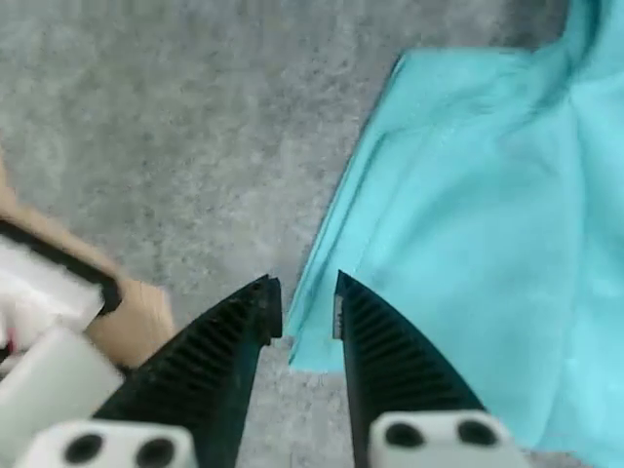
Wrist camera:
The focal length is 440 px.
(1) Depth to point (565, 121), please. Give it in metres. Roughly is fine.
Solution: 0.13 metres
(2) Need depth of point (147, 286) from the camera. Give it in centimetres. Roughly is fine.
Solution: 18 centimetres
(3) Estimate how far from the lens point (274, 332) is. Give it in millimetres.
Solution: 127 millimetres
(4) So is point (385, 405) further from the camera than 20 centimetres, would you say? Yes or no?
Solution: no
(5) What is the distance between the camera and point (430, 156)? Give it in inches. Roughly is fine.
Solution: 6 inches
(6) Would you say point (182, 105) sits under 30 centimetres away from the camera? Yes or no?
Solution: yes
